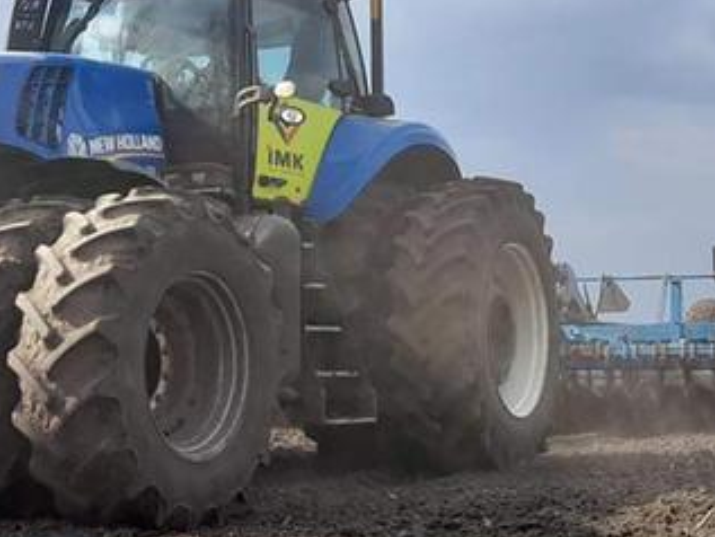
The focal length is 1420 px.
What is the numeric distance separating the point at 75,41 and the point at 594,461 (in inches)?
143

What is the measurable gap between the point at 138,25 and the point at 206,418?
2441mm

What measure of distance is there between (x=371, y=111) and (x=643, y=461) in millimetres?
2428

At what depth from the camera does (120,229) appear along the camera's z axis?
16.2 ft

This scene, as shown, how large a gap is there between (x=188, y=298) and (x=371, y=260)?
6.29 ft

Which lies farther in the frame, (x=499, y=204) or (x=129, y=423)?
(x=499, y=204)

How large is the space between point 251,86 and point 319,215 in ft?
2.77

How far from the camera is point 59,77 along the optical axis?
6088 millimetres

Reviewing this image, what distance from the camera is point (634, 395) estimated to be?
1170cm

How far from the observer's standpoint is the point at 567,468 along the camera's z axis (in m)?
7.61

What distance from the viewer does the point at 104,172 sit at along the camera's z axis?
242 inches

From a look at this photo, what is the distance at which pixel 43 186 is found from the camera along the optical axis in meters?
6.07

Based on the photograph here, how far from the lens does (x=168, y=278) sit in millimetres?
5080

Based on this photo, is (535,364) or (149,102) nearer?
(149,102)

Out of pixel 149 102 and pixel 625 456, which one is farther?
pixel 625 456

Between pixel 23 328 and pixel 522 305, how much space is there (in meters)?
4.30

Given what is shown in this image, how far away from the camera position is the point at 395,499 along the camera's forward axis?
6108 millimetres

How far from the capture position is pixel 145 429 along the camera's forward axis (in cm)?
487

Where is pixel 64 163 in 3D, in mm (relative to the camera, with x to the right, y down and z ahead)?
(-1255, -451, 6027)

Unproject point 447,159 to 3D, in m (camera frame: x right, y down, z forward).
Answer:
(0.54, -0.66, 8.70)

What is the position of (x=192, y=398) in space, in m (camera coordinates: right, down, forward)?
(-0.66, 0.52, 5.63)

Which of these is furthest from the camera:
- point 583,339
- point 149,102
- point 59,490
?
point 583,339

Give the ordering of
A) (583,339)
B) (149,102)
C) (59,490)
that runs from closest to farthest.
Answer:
1. (59,490)
2. (149,102)
3. (583,339)
